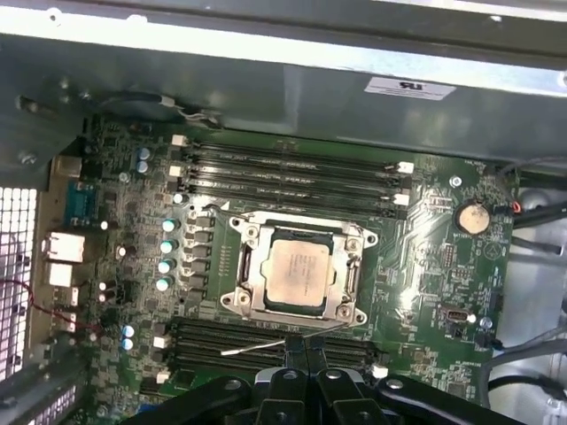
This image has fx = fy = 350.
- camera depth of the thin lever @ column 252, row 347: 24.6 centimeters
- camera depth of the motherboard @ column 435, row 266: 24.3 centimeters
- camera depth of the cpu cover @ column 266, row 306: 24.1 centimeters
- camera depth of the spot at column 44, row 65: 15.6 centimeters
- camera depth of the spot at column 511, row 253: 25.4 centimeters
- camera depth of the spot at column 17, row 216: 19.7 centimeters
